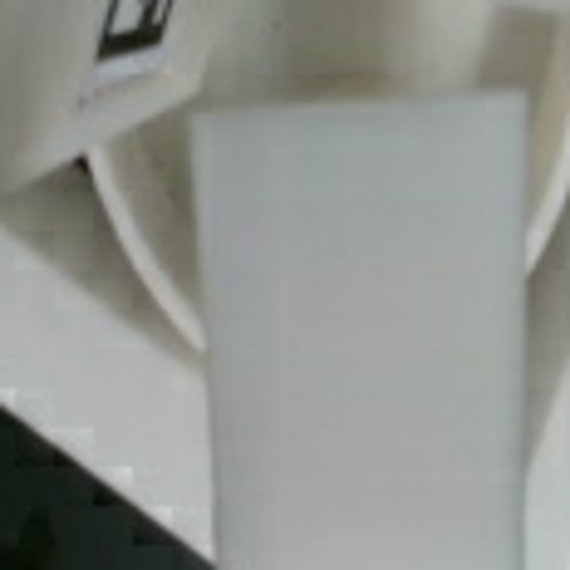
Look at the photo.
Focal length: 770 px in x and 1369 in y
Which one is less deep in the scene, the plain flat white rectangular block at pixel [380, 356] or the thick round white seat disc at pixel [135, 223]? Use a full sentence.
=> Checking the plain flat white rectangular block at pixel [380, 356] against the thick round white seat disc at pixel [135, 223], the one with less depth is the plain flat white rectangular block.
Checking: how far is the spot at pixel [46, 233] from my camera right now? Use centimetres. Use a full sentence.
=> Along the camera's viewing axis, the spot at pixel [46, 233] is 15.6 centimetres out.
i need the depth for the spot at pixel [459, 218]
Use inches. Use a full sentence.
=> Along the camera's viewing axis, the spot at pixel [459, 218] is 3.1 inches out.
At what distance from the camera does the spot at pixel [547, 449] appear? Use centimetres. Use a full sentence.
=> From where the picture was taken, the spot at pixel [547, 449] is about 15.4 centimetres away.
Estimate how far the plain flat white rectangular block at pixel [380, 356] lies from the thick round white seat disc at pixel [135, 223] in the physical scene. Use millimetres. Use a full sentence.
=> The 3D distance between the thick round white seat disc at pixel [135, 223] and the plain flat white rectangular block at pixel [380, 356] comes to 74 millimetres.
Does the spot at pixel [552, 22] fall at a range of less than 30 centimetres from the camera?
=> yes
